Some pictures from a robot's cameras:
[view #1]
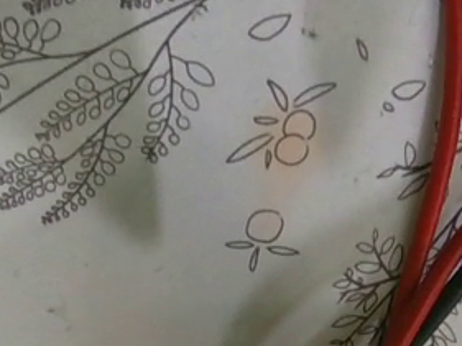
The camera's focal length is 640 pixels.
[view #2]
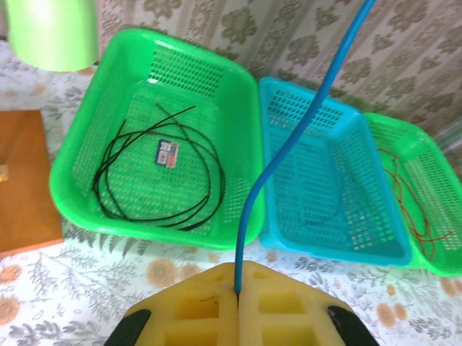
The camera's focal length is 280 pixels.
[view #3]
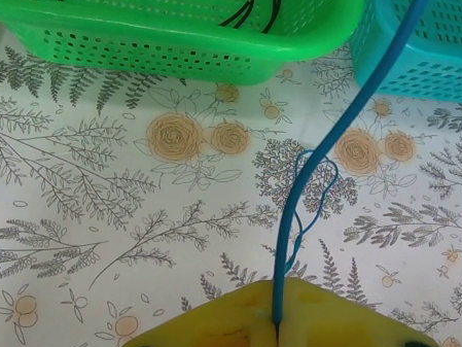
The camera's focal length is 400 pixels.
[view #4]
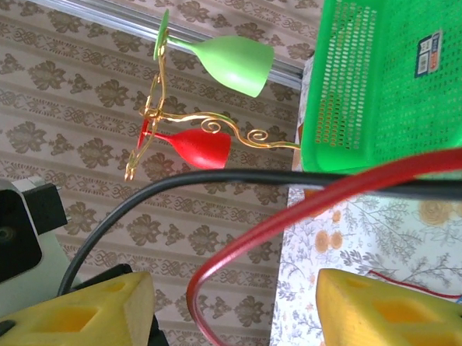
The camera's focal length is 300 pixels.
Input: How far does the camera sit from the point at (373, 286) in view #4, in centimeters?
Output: About 7.7 centimeters
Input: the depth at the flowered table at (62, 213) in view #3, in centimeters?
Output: About 26.8 centimeters
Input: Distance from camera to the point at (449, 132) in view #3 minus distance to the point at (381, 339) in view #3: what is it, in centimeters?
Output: About 28.3 centimeters
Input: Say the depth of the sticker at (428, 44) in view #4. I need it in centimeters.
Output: About 38.8 centimeters
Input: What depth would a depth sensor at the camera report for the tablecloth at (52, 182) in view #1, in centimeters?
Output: About 9.7 centimeters
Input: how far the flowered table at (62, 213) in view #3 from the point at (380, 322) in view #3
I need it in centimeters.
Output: About 23.9 centimeters
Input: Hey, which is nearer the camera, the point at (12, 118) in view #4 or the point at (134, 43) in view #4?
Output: The point at (12, 118) in view #4
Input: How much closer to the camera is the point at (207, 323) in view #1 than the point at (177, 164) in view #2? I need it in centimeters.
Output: 38.3 centimeters
